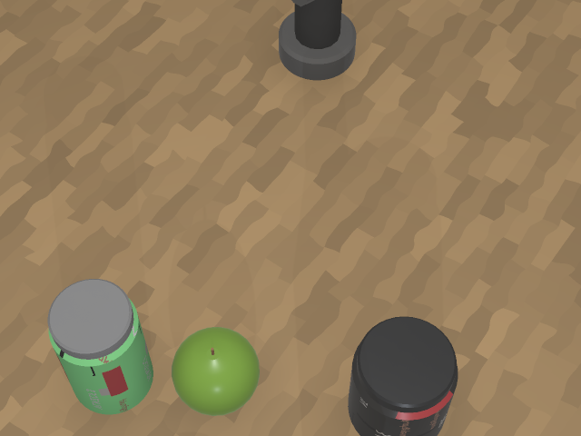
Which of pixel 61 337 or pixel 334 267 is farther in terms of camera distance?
pixel 334 267

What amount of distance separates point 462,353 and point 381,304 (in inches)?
3.54

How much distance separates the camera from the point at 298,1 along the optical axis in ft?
3.410

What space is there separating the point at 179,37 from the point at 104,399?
0.463 meters

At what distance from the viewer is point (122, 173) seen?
3.497 feet

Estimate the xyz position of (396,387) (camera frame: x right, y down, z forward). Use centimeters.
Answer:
(8.6, 13.7, 82.3)

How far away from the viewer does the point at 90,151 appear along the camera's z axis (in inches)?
42.60

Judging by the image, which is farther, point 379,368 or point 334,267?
point 334,267

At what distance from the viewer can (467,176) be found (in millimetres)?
1062

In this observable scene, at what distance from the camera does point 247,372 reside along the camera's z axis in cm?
88.1

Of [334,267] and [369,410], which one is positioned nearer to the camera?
[369,410]

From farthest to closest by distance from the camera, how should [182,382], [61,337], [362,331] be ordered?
1. [362,331]
2. [182,382]
3. [61,337]

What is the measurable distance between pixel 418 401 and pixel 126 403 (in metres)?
0.266

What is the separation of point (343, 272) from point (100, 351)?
0.283 metres

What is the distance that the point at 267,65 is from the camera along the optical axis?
1.145 metres

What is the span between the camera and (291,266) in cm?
100.5

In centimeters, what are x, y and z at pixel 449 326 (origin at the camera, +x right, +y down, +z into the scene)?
(15.2, 10.4, 97.0)

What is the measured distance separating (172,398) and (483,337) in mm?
297

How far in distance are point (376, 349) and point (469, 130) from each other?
0.347 meters

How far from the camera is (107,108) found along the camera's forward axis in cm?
111.3

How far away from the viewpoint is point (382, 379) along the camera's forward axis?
0.827 m

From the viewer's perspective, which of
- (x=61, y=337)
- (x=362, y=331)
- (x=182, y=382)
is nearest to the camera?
(x=61, y=337)

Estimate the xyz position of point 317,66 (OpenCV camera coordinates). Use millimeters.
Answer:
(29, -165, 1109)
